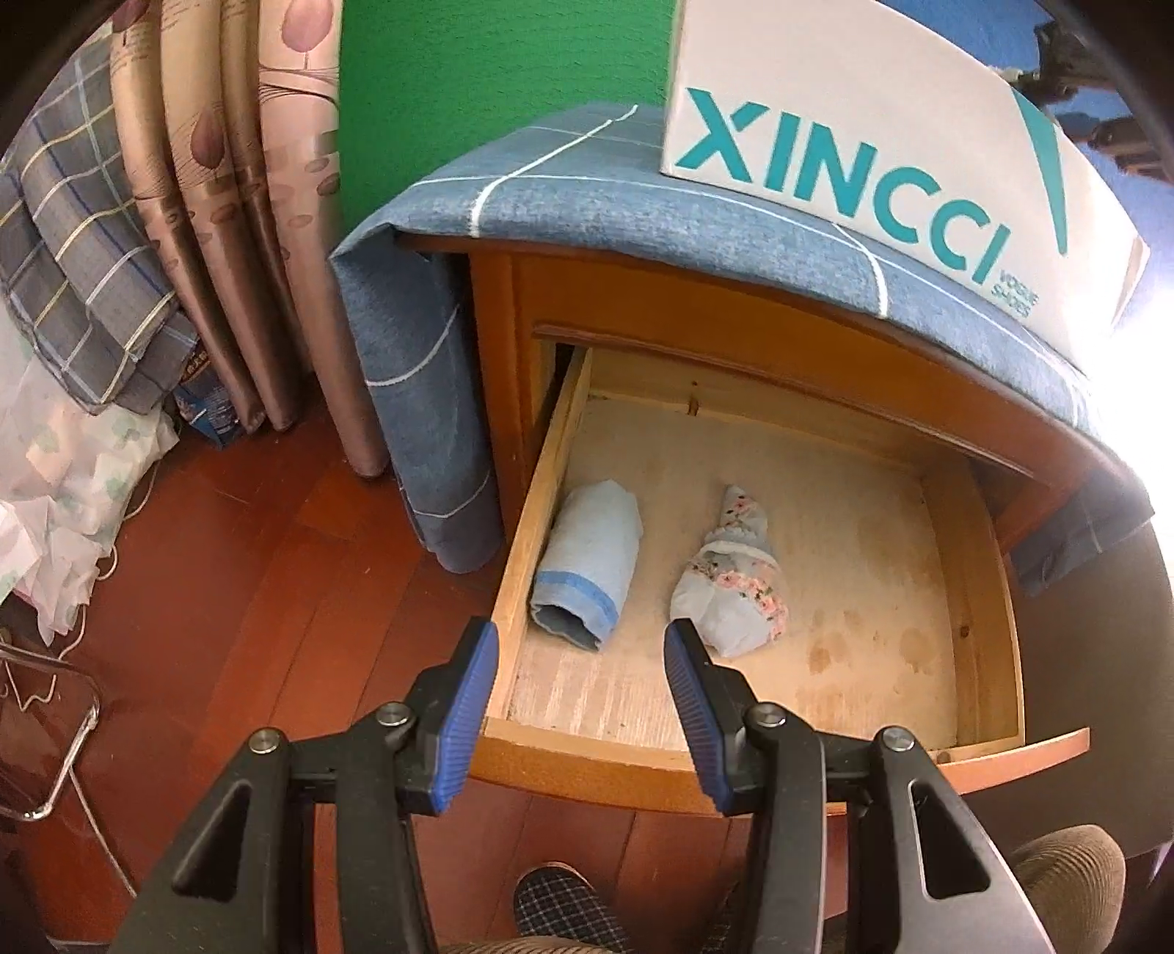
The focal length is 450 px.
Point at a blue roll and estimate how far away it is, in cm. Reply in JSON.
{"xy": [588, 566], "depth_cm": 24.1}
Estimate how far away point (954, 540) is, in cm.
29.2
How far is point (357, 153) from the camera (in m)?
0.45
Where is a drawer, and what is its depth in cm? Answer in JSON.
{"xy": [844, 529], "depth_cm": 32.2}
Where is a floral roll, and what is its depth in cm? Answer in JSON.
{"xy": [734, 588], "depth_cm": 25.3}
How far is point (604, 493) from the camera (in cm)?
27.6
